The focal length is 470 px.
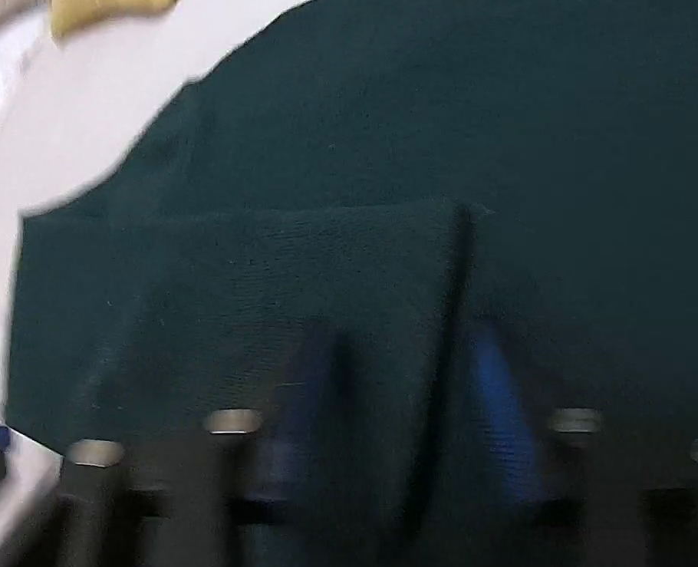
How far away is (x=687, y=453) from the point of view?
65 millimetres

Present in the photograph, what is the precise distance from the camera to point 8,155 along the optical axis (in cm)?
41.7

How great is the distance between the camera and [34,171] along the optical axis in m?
0.336

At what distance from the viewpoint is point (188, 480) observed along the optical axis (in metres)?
0.072

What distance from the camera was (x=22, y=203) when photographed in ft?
1.085

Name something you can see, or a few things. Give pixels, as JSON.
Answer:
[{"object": "green fabric", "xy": [340, 271]}, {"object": "garment", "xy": [646, 102]}]

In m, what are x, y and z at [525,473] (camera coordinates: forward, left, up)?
(0.070, -0.028, -0.032)

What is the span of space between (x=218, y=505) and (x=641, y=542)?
0.063m

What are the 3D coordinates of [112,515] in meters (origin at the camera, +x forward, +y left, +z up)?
(0.066, 0.040, -0.040)

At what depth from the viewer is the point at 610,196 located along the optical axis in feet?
0.396

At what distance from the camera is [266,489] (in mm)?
72

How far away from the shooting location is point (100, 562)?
56 mm
